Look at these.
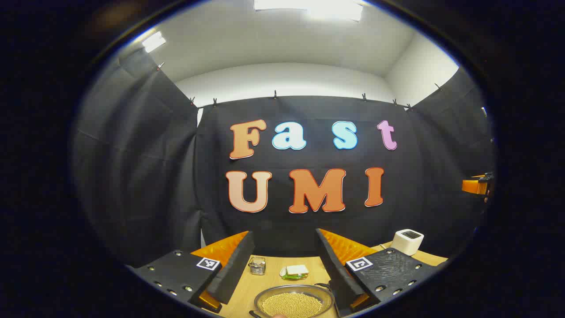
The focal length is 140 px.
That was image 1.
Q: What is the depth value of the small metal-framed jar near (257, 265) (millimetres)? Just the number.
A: 511
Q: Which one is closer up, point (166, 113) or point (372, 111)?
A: point (166, 113)
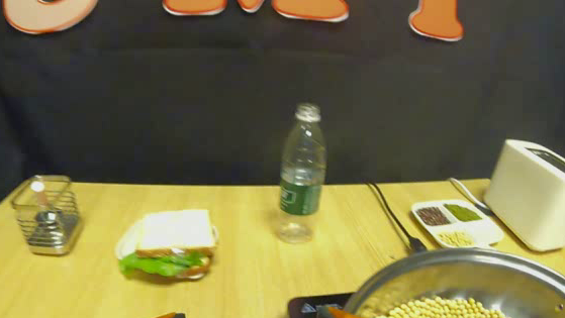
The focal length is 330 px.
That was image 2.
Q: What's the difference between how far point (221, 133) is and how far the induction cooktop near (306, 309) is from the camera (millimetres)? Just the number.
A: 349
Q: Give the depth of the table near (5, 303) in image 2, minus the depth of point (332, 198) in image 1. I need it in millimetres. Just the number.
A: -520
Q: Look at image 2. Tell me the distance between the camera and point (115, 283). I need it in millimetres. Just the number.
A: 337
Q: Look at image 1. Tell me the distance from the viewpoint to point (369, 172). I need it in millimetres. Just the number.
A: 757
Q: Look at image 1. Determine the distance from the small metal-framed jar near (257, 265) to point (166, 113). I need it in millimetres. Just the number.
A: 1231
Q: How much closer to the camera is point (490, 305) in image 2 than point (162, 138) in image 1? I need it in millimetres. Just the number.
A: 410
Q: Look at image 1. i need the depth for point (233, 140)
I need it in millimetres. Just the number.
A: 942
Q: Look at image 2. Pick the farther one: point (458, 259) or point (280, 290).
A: point (280, 290)
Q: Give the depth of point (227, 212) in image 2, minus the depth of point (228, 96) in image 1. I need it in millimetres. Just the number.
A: -1300
